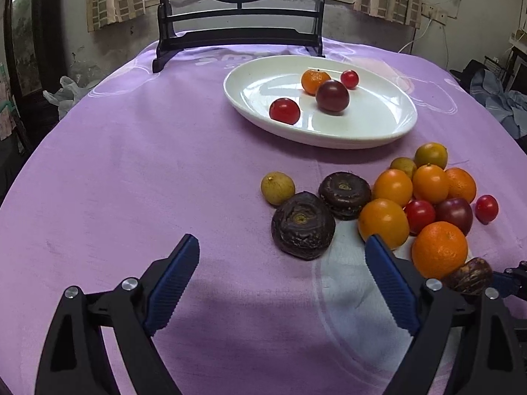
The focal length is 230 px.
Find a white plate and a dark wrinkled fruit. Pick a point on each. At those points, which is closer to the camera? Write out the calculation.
White plate: at (381, 113), depth ≈ 29.3 cm
Dark wrinkled fruit: at (302, 226), depth ≈ 14.8 cm
Comparison: 14.8 < 29.3
Closer to the camera: dark wrinkled fruit
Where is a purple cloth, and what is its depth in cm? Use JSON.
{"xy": [153, 160], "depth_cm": 20.5}
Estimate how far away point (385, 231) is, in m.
0.141
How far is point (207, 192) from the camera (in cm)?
18.5
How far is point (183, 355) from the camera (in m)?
0.096
